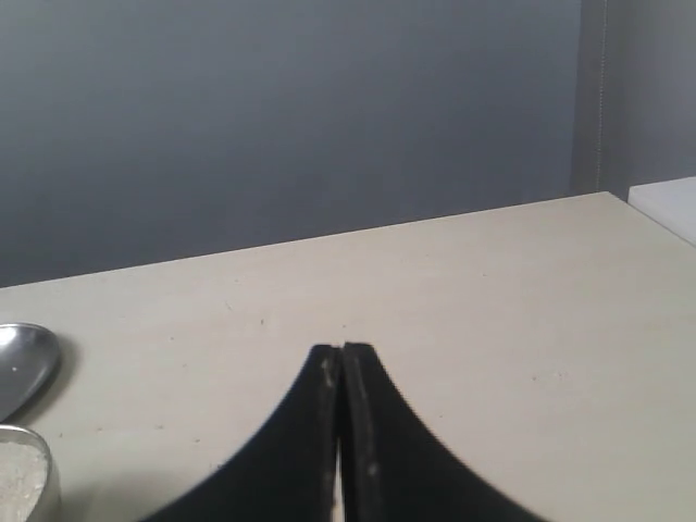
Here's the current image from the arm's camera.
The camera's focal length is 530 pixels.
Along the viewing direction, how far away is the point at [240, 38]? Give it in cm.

79.1 cm

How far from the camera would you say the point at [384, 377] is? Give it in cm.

10.0 cm

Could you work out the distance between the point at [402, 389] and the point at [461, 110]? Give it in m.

0.573 m

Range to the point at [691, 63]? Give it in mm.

790 mm

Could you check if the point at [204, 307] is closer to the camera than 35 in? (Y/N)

Y

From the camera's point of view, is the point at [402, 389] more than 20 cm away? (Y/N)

Y

